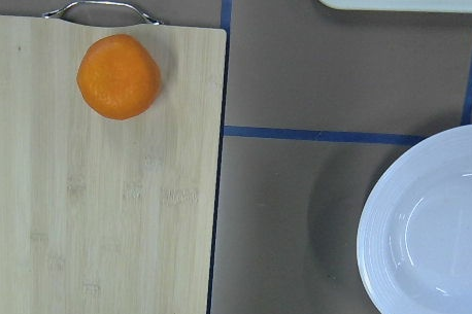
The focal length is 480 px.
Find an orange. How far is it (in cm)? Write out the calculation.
Location: (118, 79)
Endpoints: (93, 43), (141, 111)
Span in the image = sqrt((141 - 93)^2 + (111 - 43)^2) = 83 px
True span ≈ 6.9 cm
Distance = focal length * true span / span in the image = 480 * 6.9 / 83 = 39.9 cm
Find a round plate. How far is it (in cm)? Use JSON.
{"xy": [442, 229], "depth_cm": 48.4}
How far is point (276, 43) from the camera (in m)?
0.461
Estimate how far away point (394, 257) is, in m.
0.483
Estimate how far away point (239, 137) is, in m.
0.481
